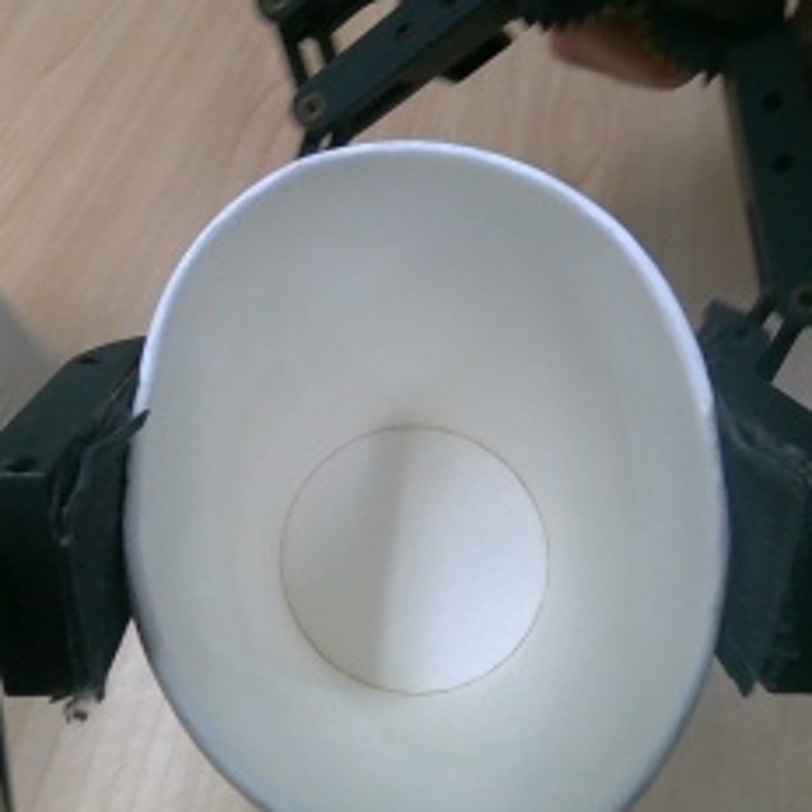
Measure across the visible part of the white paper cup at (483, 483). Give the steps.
Real size ≈ 6.5 cm
Edges: (131, 483), (719, 483)
Apparent size = 719 − 131 = 588 px
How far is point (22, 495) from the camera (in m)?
0.070
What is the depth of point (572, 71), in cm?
31.2
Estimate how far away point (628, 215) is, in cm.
27.7
